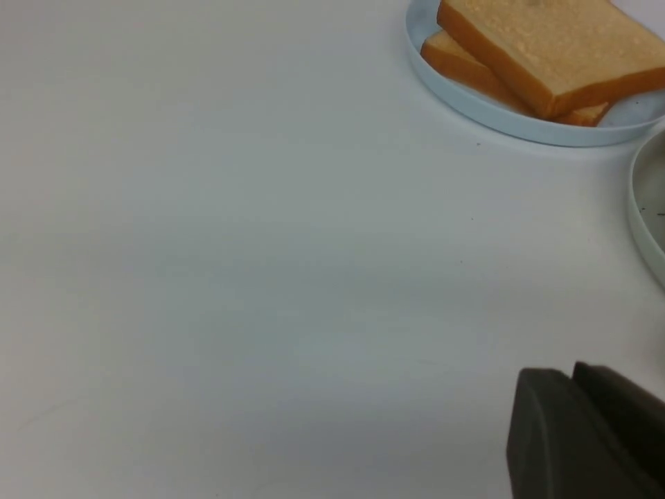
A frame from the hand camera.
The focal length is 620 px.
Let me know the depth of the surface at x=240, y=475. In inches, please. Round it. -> 9 inches
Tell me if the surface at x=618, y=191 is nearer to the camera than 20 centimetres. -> No
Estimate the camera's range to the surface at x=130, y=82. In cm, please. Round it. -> 37 centimetres
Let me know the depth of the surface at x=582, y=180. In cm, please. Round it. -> 36 centimetres
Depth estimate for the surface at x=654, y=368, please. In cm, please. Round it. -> 27 centimetres
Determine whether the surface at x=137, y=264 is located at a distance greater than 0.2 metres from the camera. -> Yes
